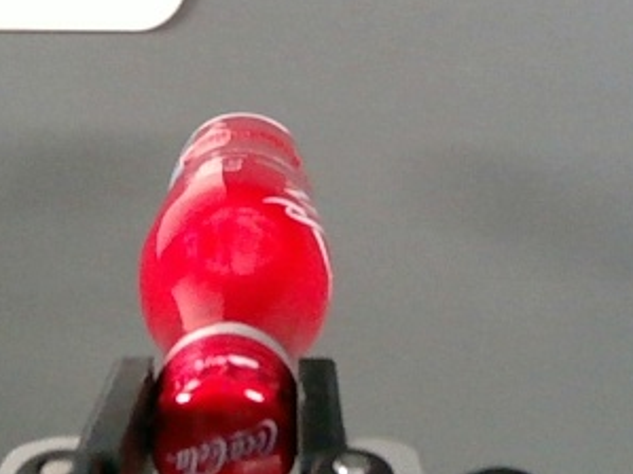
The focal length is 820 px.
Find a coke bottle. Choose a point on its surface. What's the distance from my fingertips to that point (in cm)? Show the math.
Where the fingertips would meet: pixel (214, 404), depth ~ 15.5 cm
Coke bottle: pixel (236, 265), depth ~ 16.8 cm
Forward = object depth - fingertip depth = 16.8 - 15.5 = 1.3 cm
Right of the fingertips ~ 0.4 cm
Down from the fingertips ~ -2.4 cm
Straight-line distance = sqrt(forward**2 + right**2 + down**2) = sqrt(1.3**2 + 0.4**2 + (-2.4)**2) = 2.8 cm
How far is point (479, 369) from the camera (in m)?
0.545
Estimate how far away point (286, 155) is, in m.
0.235
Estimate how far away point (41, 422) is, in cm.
56.8
